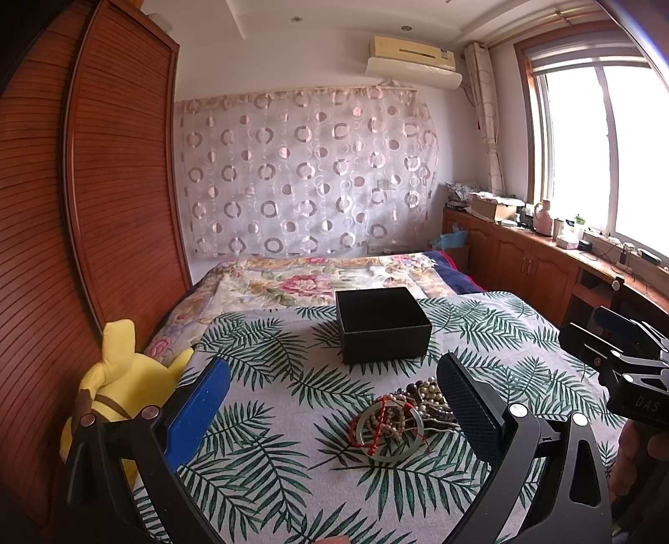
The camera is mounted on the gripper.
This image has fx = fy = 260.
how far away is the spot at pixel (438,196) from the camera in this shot 86.4 in
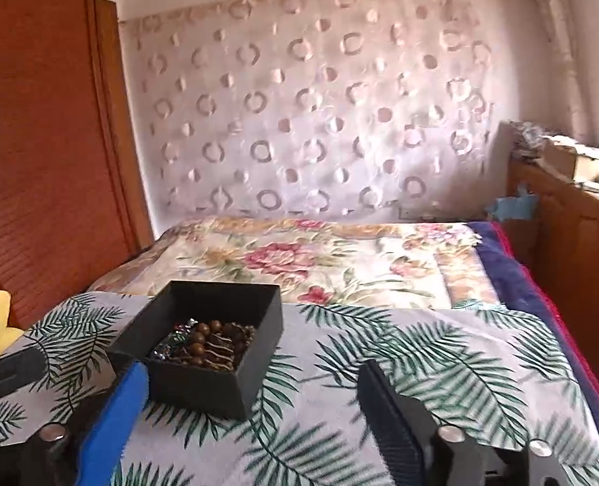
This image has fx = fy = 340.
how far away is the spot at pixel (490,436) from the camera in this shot 7.9 in
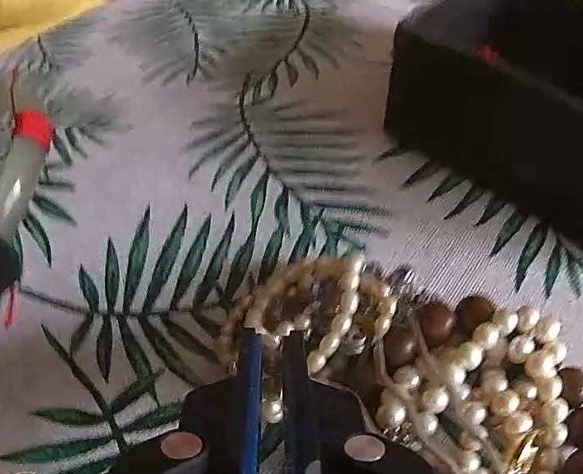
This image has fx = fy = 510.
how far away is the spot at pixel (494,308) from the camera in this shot 5.6 in
